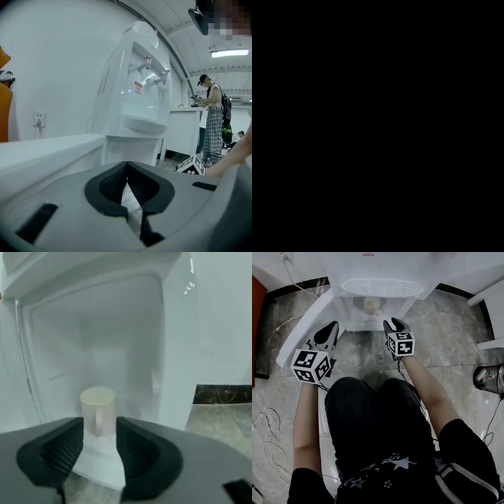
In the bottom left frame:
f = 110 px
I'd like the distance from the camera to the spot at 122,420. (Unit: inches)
4.2 inches
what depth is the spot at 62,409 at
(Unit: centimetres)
25.3 centimetres
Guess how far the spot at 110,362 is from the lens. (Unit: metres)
0.307 metres
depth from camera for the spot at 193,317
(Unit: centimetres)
9.8 centimetres
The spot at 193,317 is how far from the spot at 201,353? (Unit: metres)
0.036 metres
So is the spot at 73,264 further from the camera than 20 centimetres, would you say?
no
